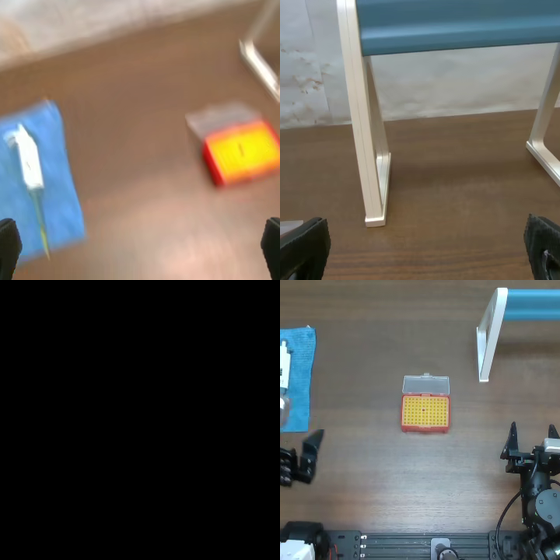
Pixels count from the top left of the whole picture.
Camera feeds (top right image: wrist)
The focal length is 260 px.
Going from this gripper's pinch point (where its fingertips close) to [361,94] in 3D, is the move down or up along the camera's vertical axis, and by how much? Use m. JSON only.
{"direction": "up", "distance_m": 0.084}

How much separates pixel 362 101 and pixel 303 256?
24.1cm

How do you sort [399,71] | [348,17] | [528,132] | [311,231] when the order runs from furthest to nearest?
[399,71] > [528,132] > [348,17] > [311,231]

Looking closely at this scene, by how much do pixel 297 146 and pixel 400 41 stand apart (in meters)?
0.387

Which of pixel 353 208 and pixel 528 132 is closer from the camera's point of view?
pixel 353 208

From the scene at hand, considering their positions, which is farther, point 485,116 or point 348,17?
point 485,116

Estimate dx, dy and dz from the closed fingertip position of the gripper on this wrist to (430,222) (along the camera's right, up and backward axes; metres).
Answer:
(0.011, -0.080, -0.242)

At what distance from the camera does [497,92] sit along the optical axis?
0.637 meters

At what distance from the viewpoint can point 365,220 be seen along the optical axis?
1.121ft

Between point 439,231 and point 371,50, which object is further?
point 439,231

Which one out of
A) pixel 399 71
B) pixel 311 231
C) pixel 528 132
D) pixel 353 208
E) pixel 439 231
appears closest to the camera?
pixel 311 231

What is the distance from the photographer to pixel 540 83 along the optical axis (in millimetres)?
632

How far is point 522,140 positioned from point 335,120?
446mm

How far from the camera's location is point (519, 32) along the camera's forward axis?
29.1 cm

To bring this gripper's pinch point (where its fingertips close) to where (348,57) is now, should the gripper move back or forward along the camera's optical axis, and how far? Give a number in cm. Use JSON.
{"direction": "forward", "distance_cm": 19.1}

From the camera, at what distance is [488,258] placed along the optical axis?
0.286m

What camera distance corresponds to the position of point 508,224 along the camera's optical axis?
1.073ft

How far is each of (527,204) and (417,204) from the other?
157 mm

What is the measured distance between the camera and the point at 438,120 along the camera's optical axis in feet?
2.061

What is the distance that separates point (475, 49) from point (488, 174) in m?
0.318

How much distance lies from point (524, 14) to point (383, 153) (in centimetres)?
30.6

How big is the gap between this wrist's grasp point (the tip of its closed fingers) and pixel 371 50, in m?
0.243

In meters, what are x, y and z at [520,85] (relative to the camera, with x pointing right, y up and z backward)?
(0.253, 0.137, -0.631)

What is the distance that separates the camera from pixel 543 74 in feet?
2.041

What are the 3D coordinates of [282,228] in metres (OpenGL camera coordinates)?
(-0.182, -0.117, -0.342)

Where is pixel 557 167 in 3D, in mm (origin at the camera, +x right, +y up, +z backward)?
(219, -44, -395)

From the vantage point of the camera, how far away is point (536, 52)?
1.969 feet
